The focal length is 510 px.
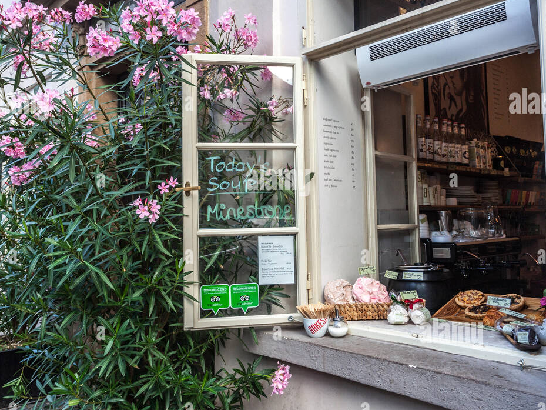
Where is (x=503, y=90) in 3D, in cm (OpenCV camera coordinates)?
(300, -149, 661)

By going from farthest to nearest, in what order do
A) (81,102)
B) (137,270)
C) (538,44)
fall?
1. (81,102)
2. (137,270)
3. (538,44)

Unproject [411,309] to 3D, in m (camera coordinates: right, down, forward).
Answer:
(0.82, 0.62, 3.00)

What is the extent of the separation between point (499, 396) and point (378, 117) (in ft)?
7.32

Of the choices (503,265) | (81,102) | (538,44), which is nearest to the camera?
(538,44)

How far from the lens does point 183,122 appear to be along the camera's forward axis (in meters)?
2.91

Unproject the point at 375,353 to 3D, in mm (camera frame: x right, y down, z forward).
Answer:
(506, 729, 2506)

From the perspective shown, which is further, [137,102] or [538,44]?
[137,102]

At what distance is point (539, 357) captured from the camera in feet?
7.06

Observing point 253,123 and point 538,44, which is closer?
point 538,44

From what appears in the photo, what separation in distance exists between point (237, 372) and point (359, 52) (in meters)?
2.08

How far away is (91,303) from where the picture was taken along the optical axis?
2.96 metres

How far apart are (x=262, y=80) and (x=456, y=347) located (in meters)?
1.98

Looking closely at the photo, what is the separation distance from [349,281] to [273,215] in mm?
690

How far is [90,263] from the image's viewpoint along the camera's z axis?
276cm

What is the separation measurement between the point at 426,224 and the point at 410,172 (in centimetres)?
49

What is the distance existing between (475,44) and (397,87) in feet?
4.23

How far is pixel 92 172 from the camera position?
2829 mm

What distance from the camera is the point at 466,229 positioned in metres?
4.65

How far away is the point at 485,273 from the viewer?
13.4 ft

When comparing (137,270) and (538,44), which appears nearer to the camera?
(538,44)

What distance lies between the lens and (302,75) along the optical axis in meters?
3.19

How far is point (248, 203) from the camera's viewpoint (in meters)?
3.08
